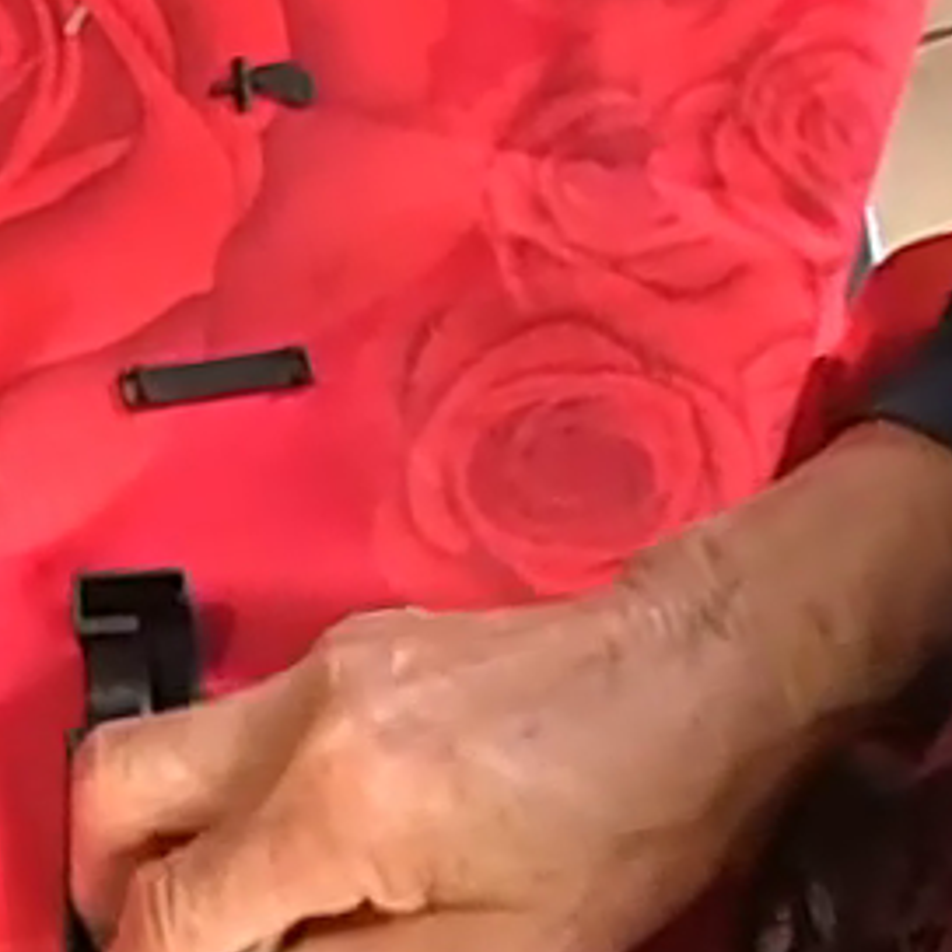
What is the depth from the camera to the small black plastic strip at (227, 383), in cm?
47.1
